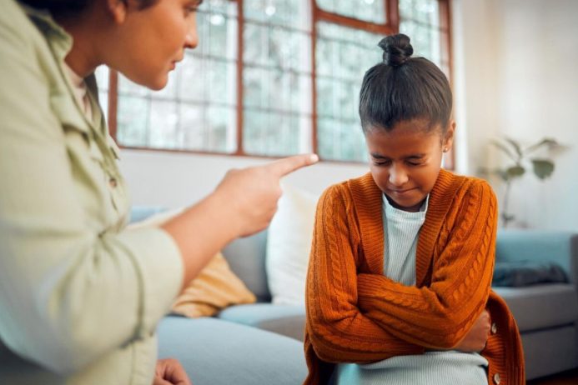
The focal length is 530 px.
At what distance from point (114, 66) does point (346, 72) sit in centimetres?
417

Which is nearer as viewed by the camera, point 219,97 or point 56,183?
point 56,183

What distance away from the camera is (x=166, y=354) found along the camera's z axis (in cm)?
150

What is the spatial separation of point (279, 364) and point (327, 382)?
7.3 inches

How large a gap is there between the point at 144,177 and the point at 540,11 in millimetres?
4109

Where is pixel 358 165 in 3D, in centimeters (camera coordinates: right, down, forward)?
(59, -23, 455)

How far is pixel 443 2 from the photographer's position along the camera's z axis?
17.7 ft

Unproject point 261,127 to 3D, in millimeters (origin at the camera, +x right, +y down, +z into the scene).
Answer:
(-215, -505, 4137)

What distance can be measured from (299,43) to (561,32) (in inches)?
98.9

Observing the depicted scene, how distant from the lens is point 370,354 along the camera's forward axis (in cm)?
105

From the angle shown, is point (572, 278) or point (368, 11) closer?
point (572, 278)

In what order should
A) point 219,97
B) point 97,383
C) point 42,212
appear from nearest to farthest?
1. point 42,212
2. point 97,383
3. point 219,97

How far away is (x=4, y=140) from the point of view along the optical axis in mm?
460

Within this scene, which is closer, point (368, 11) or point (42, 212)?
point (42, 212)

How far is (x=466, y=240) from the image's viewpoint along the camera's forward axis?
3.58 ft

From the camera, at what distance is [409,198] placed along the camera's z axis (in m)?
1.13

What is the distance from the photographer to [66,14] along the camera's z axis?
25.3 inches

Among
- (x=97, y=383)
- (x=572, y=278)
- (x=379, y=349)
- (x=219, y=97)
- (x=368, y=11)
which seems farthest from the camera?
(x=368, y=11)

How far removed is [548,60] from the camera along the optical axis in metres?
5.01

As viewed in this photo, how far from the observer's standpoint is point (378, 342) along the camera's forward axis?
106cm

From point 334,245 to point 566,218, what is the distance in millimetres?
4461

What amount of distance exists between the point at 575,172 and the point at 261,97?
9.62 feet

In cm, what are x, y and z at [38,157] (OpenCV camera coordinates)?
(-22, -3, 47)
